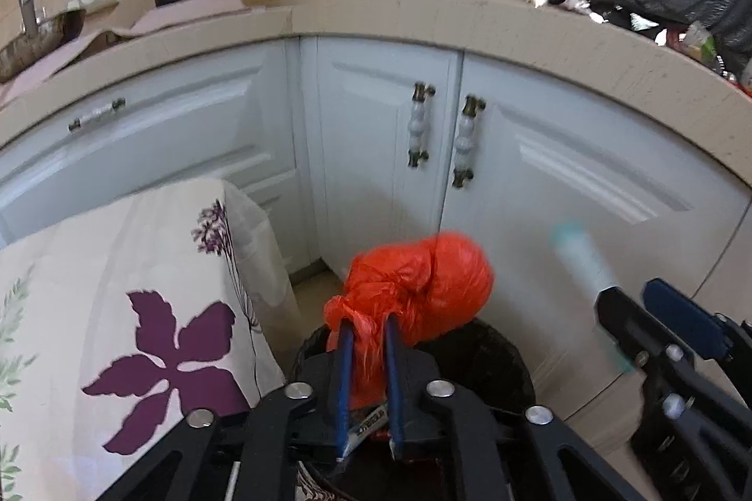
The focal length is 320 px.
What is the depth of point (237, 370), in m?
0.16
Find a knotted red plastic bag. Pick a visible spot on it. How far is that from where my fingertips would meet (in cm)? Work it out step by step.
Where the fingertips would meet: pixel (367, 332), depth ≈ 13.1 cm
Knotted red plastic bag: pixel (434, 283), depth ≈ 12.4 cm
Ahead = object depth − fingertip depth = 12.4 − 13.1 = -0.7 cm
Right of the fingertips ≈ 2.7 cm
Down from the fingertips ≈ -2.1 cm
Total distance = √(ahead² + right² + down²) = √((-0.7)² + 2.7² + (-2.1)²) = 3.5 cm
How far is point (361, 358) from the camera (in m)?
0.11
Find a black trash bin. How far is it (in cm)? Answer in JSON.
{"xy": [399, 497], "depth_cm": 27.1}
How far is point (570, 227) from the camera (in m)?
0.29
